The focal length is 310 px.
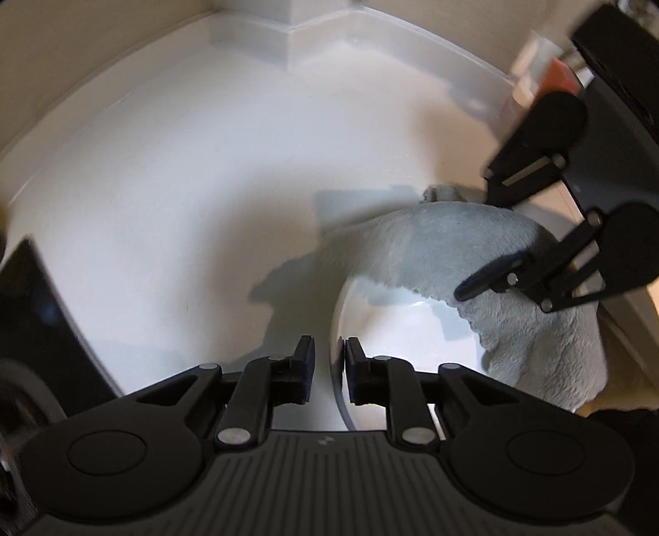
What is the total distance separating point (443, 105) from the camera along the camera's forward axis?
341mm

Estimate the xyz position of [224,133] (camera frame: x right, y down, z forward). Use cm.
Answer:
(-10.7, -13.8, 28.6)

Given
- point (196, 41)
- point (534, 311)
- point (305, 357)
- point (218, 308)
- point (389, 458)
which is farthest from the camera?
point (196, 41)

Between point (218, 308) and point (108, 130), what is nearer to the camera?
point (218, 308)

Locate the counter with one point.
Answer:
(201, 185)

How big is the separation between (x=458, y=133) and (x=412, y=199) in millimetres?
134

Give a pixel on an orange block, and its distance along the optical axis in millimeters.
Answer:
(559, 80), 268 millimeters

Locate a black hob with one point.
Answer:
[33, 333]

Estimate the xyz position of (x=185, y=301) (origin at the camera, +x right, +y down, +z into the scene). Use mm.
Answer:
(-108, 25, 215)

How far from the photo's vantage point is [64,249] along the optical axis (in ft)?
0.72

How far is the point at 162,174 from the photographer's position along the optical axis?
0.854ft

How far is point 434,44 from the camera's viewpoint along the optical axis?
1.093 ft

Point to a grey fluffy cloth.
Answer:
(454,248)

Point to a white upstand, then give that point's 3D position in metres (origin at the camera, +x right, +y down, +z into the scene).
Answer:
(286,47), at (-0.055, -0.281, 0.324)

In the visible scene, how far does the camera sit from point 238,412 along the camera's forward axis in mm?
68

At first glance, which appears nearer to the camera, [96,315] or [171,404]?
[171,404]

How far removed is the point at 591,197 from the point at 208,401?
222 mm

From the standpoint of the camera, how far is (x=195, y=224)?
24.1 cm

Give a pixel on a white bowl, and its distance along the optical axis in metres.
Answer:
[395,333], 0.209 metres

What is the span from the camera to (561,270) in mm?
155

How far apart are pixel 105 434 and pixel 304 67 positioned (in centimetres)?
42.4

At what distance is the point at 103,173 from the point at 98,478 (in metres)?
0.33

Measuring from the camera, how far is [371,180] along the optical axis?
0.28m
